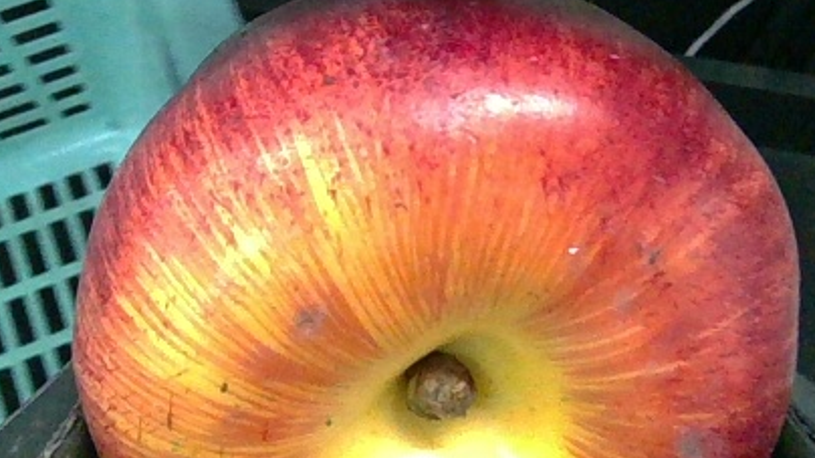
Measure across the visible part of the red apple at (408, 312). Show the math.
Real size ≈ 6.5 cm
Endpoints: (77, 312), (795, 312)
Apparent size = 795 - 77 = 718 px
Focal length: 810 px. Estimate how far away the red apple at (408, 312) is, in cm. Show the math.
Distance = focal length * real size / apparent size = 810 * 6.5 / 718 = 7.3 cm
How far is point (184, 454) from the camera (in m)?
0.069
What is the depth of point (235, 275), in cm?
6.4
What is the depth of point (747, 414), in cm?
7.1
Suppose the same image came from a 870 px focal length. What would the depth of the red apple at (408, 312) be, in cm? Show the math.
Distance = focal length * real size / apparent size = 870 * 6.5 / 718 = 7.9 cm
